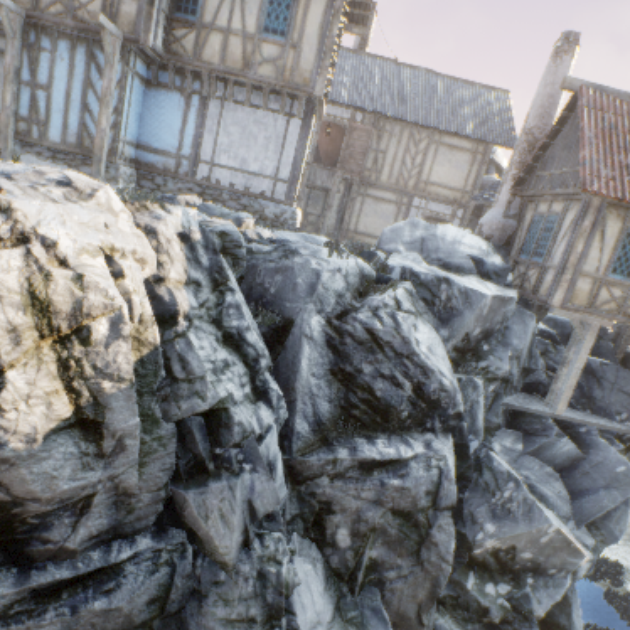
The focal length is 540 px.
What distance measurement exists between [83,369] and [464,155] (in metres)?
24.1

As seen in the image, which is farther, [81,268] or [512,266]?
[512,266]

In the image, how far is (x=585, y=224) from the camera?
15511mm

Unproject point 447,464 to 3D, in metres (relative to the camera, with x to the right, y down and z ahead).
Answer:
(2.74, 3.17, 11.26)

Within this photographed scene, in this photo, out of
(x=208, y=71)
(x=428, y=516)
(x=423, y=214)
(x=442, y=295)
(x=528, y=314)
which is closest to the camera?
(x=428, y=516)

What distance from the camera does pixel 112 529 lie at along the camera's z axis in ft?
22.9

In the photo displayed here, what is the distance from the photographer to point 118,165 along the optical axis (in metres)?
15.2

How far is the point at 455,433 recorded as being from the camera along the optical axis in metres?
12.5

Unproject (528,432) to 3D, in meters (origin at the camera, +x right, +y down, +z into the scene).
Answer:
(6.63, 3.77, 17.21)

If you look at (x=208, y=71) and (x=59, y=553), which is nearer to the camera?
(x=59, y=553)

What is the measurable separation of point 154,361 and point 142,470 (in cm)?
155

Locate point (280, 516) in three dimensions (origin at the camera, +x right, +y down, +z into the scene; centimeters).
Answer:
(-59, 344, 879)

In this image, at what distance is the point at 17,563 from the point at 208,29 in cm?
1428

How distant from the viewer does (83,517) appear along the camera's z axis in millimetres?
6560

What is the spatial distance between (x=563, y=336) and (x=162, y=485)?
17319 mm

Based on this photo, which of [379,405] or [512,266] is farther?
[512,266]

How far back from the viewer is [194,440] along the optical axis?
7634mm

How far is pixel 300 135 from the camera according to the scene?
16490mm

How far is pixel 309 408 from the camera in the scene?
10215 mm

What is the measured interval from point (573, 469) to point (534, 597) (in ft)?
14.7

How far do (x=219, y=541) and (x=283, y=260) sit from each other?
19.2ft

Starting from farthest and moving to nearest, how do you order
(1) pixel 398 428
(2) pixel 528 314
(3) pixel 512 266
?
(3) pixel 512 266
(2) pixel 528 314
(1) pixel 398 428

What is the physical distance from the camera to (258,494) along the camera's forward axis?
8068 millimetres
